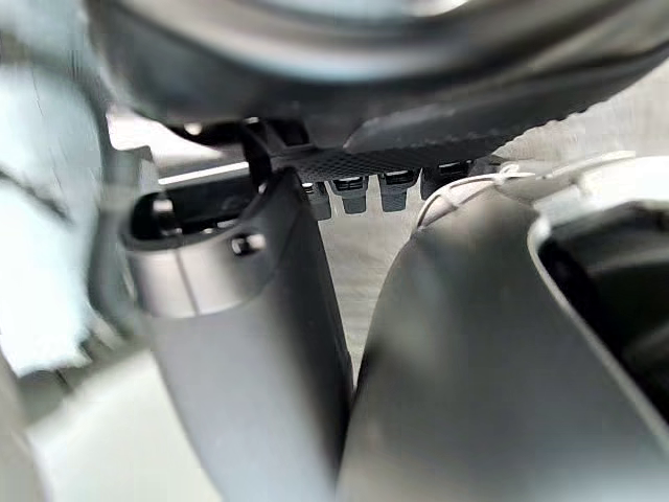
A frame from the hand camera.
<question>If you stretched a string from point (349,380) straight to point (598,184), how long would it be?</question>
<answer>3.5 in</answer>
<question>If you stretched a string from point (272,327) straight to point (416,251), how long would it be?</question>
<answer>2.2 in</answer>
<question>If you stretched a string from point (601,116) straight to point (511,217), how long would it be?</question>
<answer>26.3 in</answer>
<question>From where this photo was taken, how far away is point (272,327)?</question>
<answer>2.1 in</answer>
